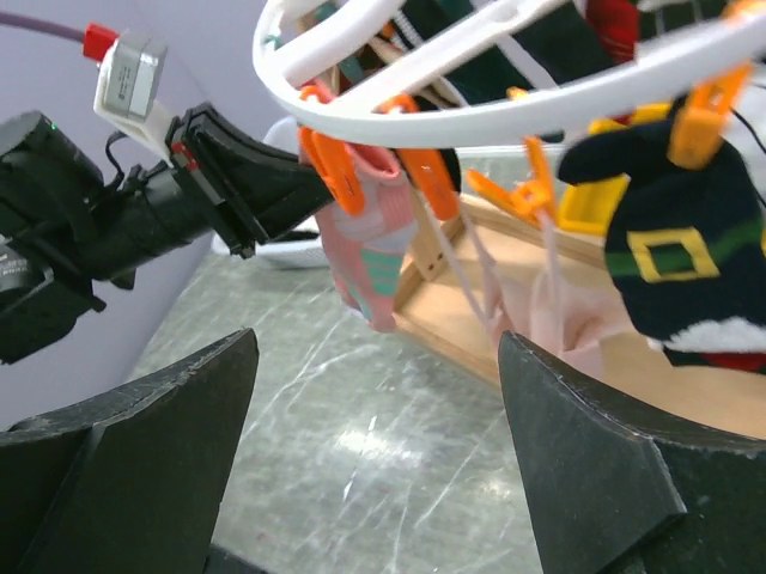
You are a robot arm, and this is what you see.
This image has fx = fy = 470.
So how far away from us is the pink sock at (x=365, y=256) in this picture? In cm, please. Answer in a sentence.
The scene depth at the pink sock at (x=365, y=256) is 42.5 cm.

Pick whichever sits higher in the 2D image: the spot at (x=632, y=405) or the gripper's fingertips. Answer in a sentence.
In the 2D image, the gripper's fingertips appear higher than the spot at (x=632, y=405).

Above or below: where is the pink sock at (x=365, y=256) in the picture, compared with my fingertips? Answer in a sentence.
The pink sock at (x=365, y=256) appears above the fingertips in the picture.

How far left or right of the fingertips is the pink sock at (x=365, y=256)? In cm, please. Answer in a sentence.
The TCP must translate sideways to align with the pink sock at (x=365, y=256), by 2.1 cm left.

